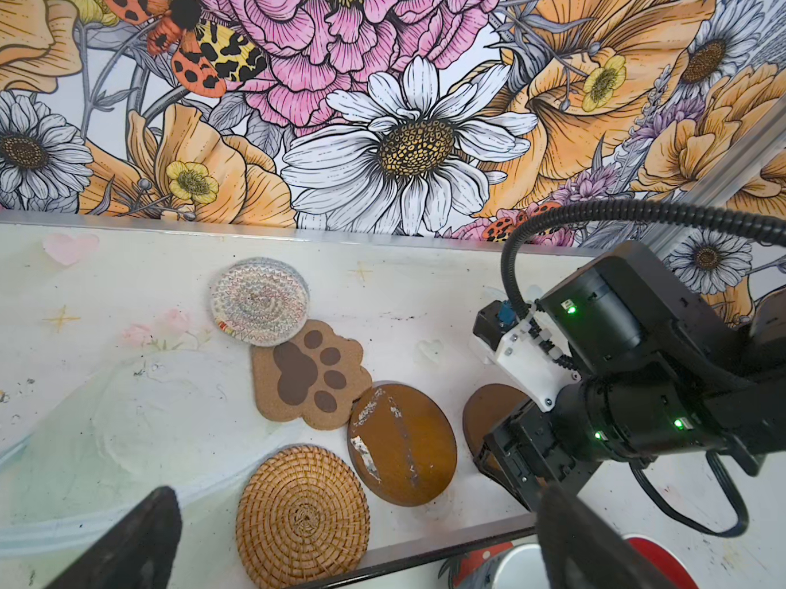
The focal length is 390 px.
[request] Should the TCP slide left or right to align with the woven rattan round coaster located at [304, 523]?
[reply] For the woven rattan round coaster located at [304, 523], it's left.
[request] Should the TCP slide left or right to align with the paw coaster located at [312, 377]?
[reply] For the paw coaster located at [312, 377], it's left.
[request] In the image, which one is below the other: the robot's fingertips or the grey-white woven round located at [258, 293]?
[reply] In the image, the robot's fingertips are below the grey-white woven round located at [258, 293].
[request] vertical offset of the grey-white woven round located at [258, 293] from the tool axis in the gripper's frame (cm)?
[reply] For the arm to point straight at the grey-white woven round located at [258, 293], its up/down shift in the gripper's frame is 11.2cm down.
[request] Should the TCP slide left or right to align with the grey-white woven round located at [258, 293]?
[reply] For the grey-white woven round located at [258, 293], it's left.
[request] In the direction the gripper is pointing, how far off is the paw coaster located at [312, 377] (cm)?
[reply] 25.8cm.
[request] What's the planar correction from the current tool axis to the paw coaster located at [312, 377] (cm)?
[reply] Aligning the claw with the paw coaster located at [312, 377] in the gripper frame takes 4.6cm left and 16.7cm down.
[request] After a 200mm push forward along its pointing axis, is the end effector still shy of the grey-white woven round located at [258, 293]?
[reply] yes
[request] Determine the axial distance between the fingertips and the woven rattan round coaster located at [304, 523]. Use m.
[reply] About 0.141m, forward only.
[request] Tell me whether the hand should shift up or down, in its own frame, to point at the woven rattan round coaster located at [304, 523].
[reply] For pointing at the woven rattan round coaster located at [304, 523], the required vertical shift in the tool frame is down.
